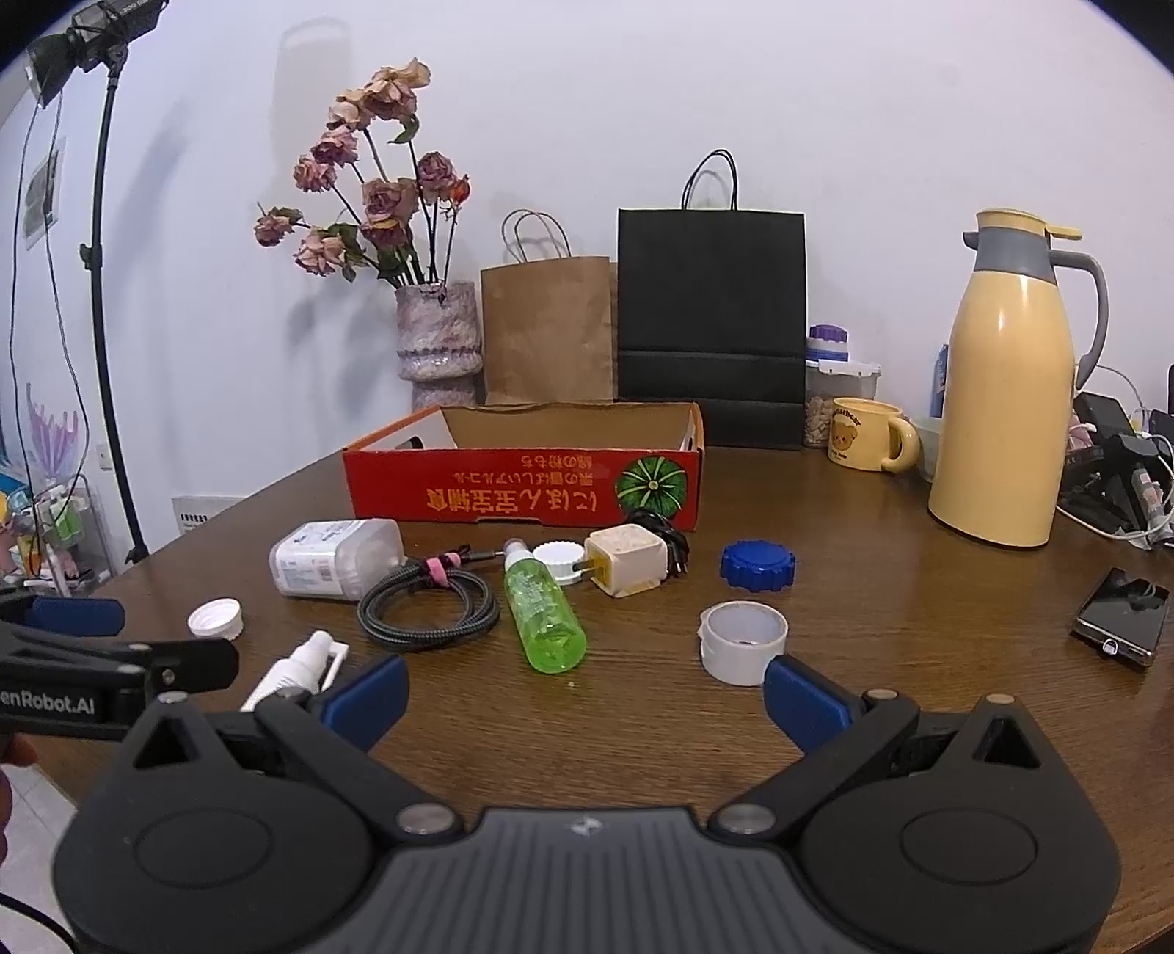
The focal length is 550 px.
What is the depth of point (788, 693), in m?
0.117
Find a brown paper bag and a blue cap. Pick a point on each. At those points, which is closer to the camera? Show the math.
Brown paper bag: pixel (548, 312), depth ~ 75.4 cm
Blue cap: pixel (752, 564), depth ~ 35.8 cm
Compare the depths: 35.8 < 75.4
Closer to the camera: blue cap
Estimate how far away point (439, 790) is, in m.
0.207
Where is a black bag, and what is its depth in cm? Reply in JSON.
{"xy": [711, 323], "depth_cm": 66.9}
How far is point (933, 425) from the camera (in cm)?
59.3
